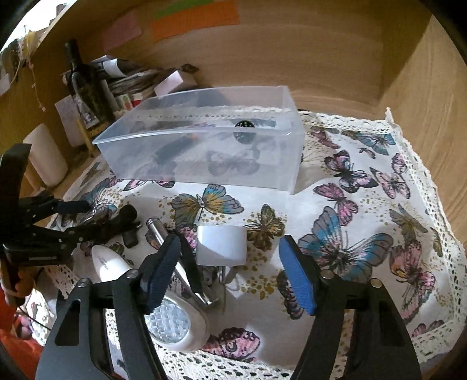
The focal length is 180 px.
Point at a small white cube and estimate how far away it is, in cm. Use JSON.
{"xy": [220, 245], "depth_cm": 11.8}
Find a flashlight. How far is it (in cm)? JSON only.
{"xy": [163, 316], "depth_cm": 9.2}
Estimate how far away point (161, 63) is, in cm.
33.9
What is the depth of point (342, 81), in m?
0.275
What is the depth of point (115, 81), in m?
0.284
